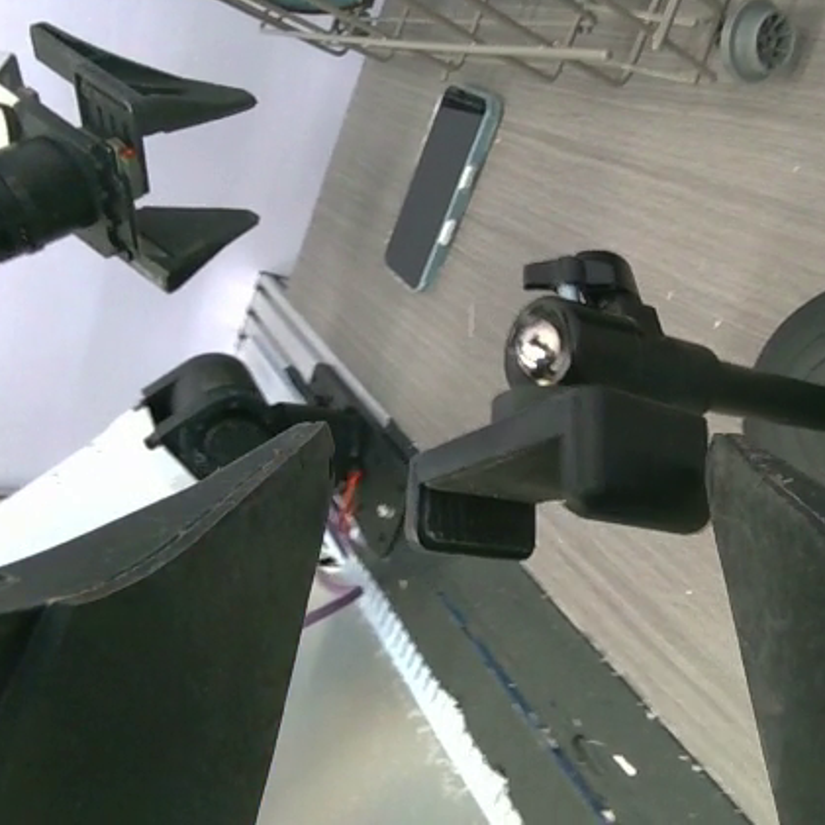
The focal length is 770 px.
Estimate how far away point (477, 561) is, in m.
0.466
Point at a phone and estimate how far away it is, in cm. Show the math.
Pixel: (463, 120)
Opposite edges: (408, 286), (476, 89)
Apparent span = √((476 − 408)² + (286 − 89)²) = 208 px
Physical span ≈ 14.8 cm
Depth = focal length × physical span / apparent span = 770 × 14.8 / 208 = 54.8 cm
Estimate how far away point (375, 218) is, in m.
0.647
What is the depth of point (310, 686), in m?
0.597
